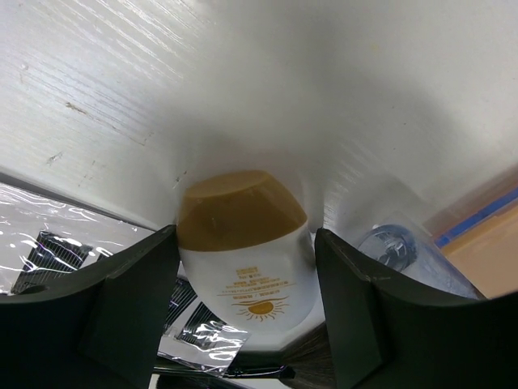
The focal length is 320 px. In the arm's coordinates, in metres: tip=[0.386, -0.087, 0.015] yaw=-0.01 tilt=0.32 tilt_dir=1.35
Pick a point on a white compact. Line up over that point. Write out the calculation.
White compact: at (241, 271)
Where the gripper would land: (246, 233)
Error right in the picture ≈ -0.002 m
Error up in the picture ≈ -0.002 m
Picture right, in the arm's axes = (cos(yaw), sin(yaw)) = (cos(-0.01), sin(-0.01)) = (1.000, -0.010)
Picture up, in the arm's axes = (-sin(yaw), cos(yaw)) = (0.010, 1.000)
Move = error right × picture right + error up × picture up = -0.002 × (1.000, -0.010) + (-0.002) × (0.010, 1.000) = (-0.002, -0.002) m
Goal = tip + move = (0.386, -0.087) + (-0.002, -0.002) = (0.384, -0.089) m
Length of the move = √((-0.002)² + (-0.002)²) = 0.003 m
Lined up to begin with (within 0.02 m)? 0.003 < 0.02, so yes
